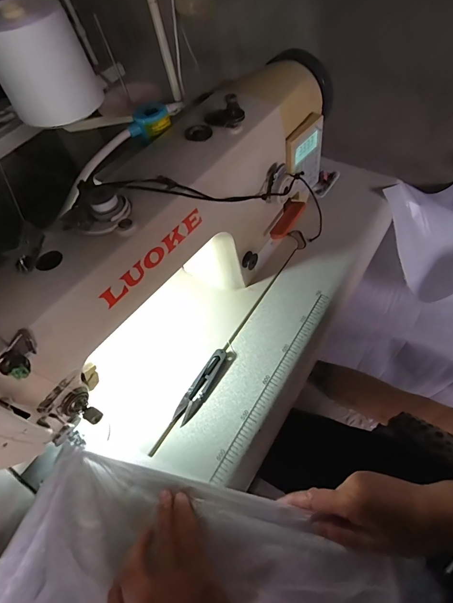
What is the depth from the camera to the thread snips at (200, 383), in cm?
42.9
